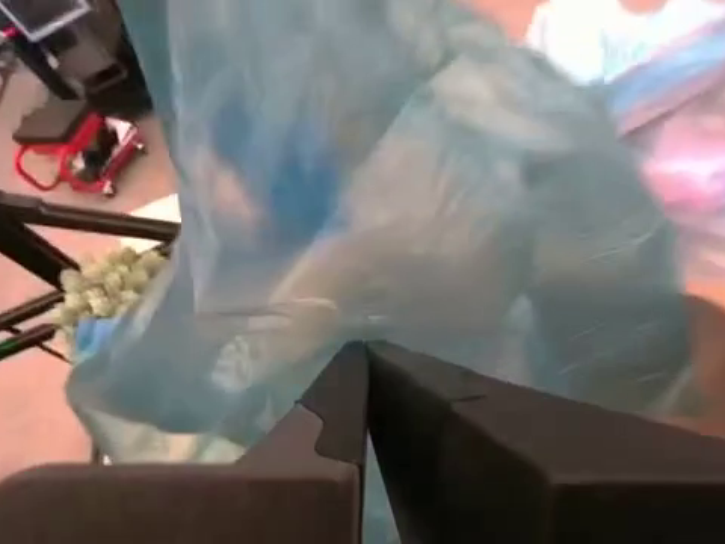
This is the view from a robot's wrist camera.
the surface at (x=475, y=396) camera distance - 7 centimetres
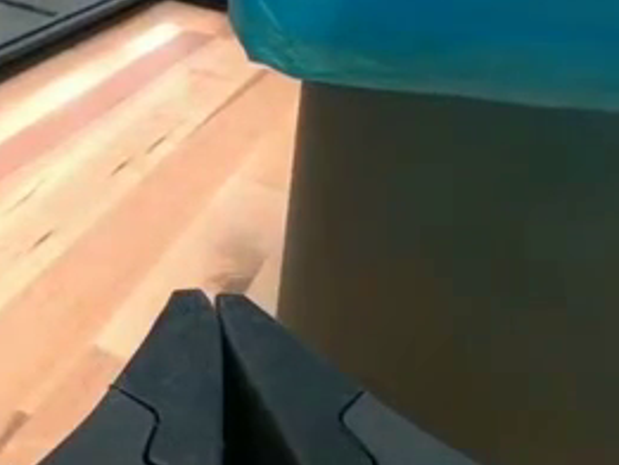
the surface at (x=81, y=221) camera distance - 38 centimetres
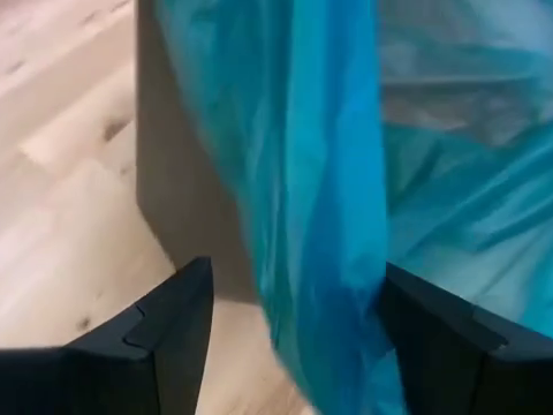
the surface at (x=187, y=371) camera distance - 8 centimetres
